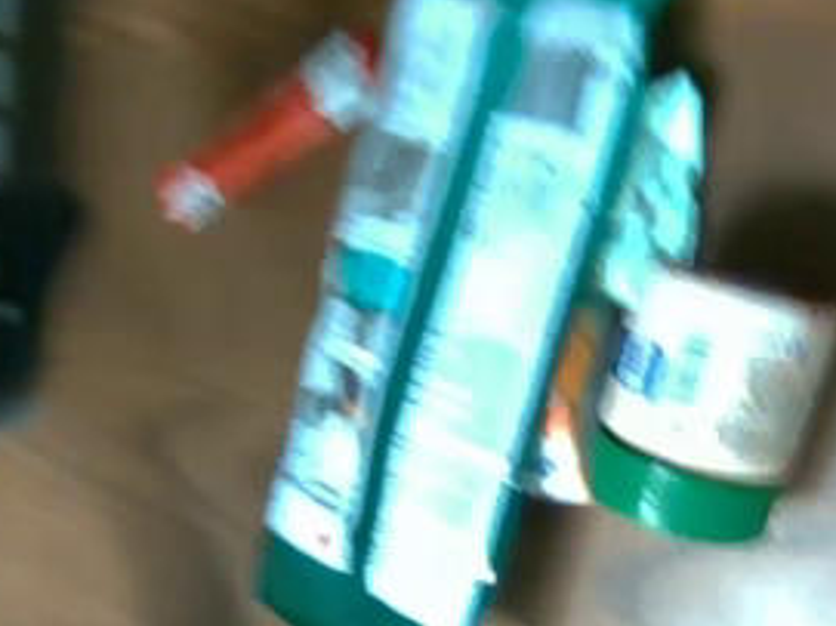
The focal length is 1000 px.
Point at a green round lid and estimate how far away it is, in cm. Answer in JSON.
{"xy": [701, 510], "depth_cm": 31.5}
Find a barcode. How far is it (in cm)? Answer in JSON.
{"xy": [399, 158], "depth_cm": 40.2}
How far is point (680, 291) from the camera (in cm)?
30.8
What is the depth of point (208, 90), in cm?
50.8
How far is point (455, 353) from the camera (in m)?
0.380
